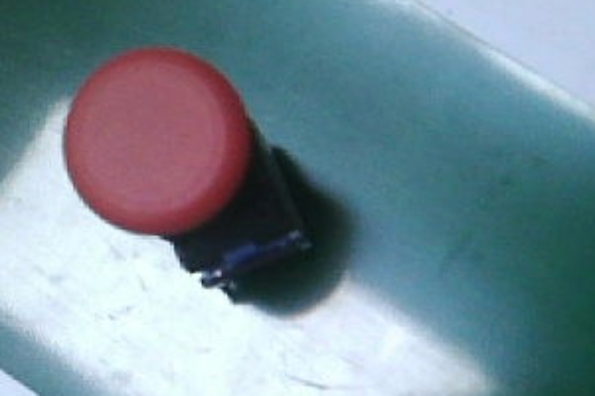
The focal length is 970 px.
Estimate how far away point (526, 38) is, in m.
0.340
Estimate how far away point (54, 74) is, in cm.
27.3
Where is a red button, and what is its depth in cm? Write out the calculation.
Pixel: (157, 141)
Opposite edges: (92, 75), (223, 207)
Apparent size = sqrt((223 - 92)^2 + (207 - 75)^2) = 186 px
Physical size ≈ 3.3 cm
Depth = focal length * physical size / apparent size = 970 * 3.3 / 186 = 17.2 cm
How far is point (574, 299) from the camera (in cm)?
26.0
